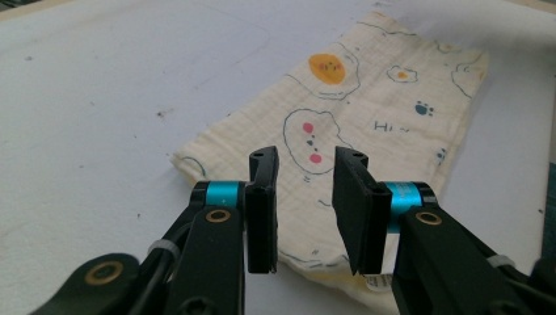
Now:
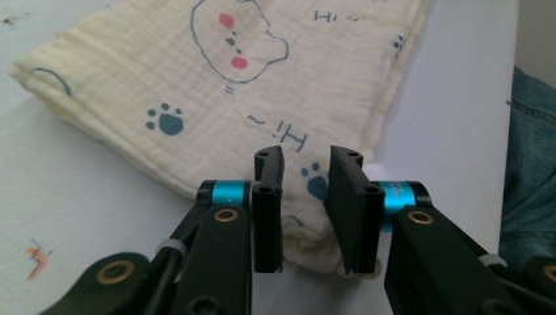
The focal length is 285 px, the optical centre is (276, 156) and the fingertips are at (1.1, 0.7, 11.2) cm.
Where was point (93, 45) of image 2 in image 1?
[219, 142]
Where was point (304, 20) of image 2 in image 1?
[367, 128]
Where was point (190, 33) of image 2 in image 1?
[282, 137]
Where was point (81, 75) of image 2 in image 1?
[212, 163]
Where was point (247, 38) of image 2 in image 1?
[322, 140]
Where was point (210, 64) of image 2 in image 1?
[294, 160]
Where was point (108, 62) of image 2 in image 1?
[228, 155]
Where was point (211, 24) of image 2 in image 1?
[297, 130]
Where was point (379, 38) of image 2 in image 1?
[426, 149]
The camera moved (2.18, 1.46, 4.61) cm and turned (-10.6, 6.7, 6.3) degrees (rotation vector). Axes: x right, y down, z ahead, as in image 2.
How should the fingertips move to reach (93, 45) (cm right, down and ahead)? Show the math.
Match in image 1: (219, 142)
Lens distortion: small
Corrected for the turn = (219, 142) rotated by (10.6, -6.7, -6.3) degrees = (177, 95)
Shift in x = 177 − 93 = 84 px
Pixels from centre = 177 − 276 = -99 px
Depth = (focal length × move right − pixels from centre × move ahead) / shift = (285 × 2.18 − (-99) × 4.61) / 84 = (621.3 − (-456.39)) / 84 = 1077.69 / 84 = 12.8 cm
Right of the camera = (x − centre x) × depth / focal length = (93 − 276) × 12.8 / 285 = -8.2 cm
Down from the camera = (y − centre y) × depth / focal length = (45 − 156) × 12.8 / 285 = -5.0 cm
Offset = (right, down, depth) − fingertips = (-8.2, -5.0, 12.8) − (1.1, 0.7, 11.2) = (-9.3, -5.7, 1.6) cm
Between the fingers? no
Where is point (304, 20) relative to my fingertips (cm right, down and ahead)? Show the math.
Match in image 1: (367, 128)
Lens distortion: small
Corrected for the turn = (367, 128) rotated by (10.6, -6.7, -6.3) degrees = (328, 67)
Shift in y = 67 − 20 = 47 px
Pixels from centre = 67 − 156 = -89 px
Depth = (focal length × move down − pixels from centre × move ahead) / shift = (285 × 1.46 − (-89) × 4.61) / 47 = (416.1 − (-410.29)) / 47 = 826.39 / 47 = 17.6 cm
Right of the camera = (x − centre x) × depth / focal length = (304 − 276) × 17.6 / 285 = 1.7 cm
Down from the camera = (y − centre y) × depth / focal length = (20 − 156) × 17.6 / 285 = -8.4 cm
Offset = (right, down, depth) − fingertips = (1.7, -8.4, 17.6) − (1.1, 0.7, 11.2) = (0.6, -9.1, 6.4) cm
Between the fingers? no
